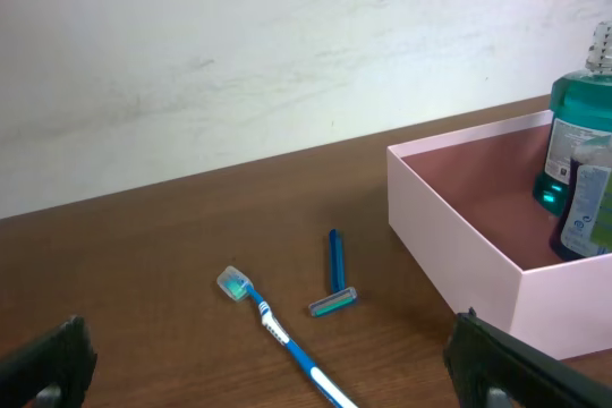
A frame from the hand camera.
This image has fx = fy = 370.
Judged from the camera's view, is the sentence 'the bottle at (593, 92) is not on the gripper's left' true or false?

true

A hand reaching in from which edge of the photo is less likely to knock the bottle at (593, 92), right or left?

left

